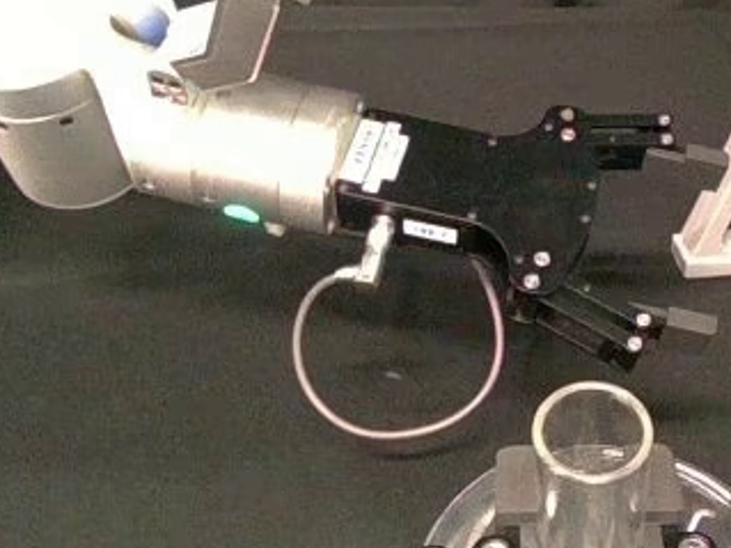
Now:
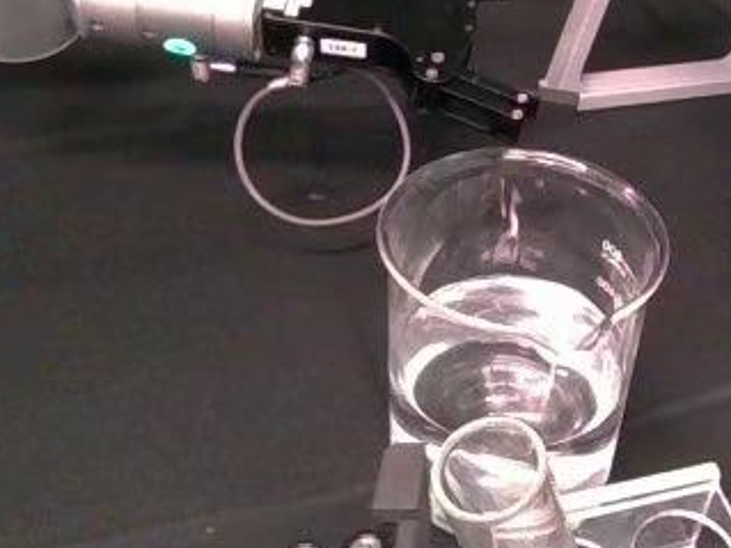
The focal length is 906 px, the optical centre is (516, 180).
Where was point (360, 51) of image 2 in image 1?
[451, 237]
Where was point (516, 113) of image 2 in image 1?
[634, 342]
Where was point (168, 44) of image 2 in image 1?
[228, 210]
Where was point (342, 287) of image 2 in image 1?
[406, 511]
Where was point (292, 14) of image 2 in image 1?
[371, 190]
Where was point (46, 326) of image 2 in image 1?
[61, 528]
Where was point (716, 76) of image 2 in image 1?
out of view
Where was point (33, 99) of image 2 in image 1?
[112, 214]
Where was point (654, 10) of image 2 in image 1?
out of view
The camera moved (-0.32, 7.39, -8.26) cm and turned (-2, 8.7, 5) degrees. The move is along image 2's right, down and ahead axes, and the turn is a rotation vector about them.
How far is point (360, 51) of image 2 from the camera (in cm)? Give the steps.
Match in image 1: (451, 237)
Lens distortion: small
Without the rotation = (451, 237) rotated by (2, -8.7, -5) degrees = (314, 218)
Parallax in y = 218 - 51 = 167 px
Pixels from centre = 218 - 180 = 38 px
Depth = (focal length * move down - pixels from centre * move ahead) / parallax = (906 * 7.39 - 38 * (-8.26)) / 167 = (6695.34 - (-313.88)) / 167 = 7009.22 / 167 = 42.0 cm
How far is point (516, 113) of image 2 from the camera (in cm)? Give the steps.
Match in image 1: (634, 342)
Lens distortion: small
Without the rotation = (634, 342) rotated by (2, -8.7, -5) degrees = (508, 303)
Parallax in y = 303 - 113 = 190 px
Pixels from centre = 303 - 180 = 123 px
Depth = (focal length * move down - pixels from centre * move ahead) / parallax = (906 * 7.39 - 123 * (-8.26)) / 190 = (6695.34 - (-1015.98)) / 190 = 7711.32 / 190 = 40.6 cm
